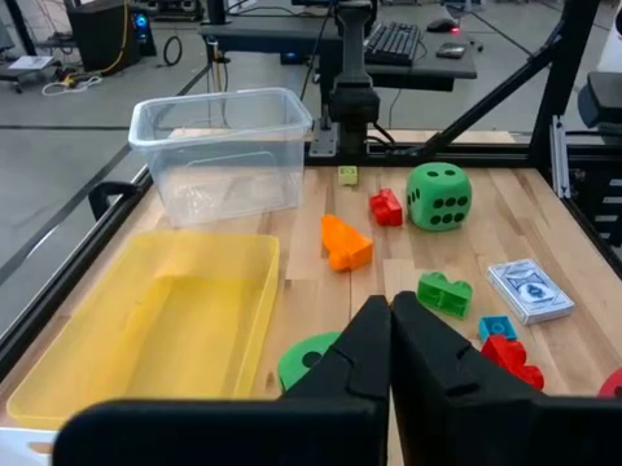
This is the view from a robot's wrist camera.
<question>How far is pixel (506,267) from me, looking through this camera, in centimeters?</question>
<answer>52.9 centimeters</answer>
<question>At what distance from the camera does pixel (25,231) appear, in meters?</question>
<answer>2.168 meters</answer>
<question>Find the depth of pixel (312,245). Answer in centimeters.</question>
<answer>61.6 centimeters</answer>
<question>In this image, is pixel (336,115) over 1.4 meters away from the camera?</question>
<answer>no</answer>
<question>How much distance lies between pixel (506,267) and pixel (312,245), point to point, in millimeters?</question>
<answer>267 millimeters</answer>
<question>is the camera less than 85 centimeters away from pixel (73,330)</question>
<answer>yes</answer>
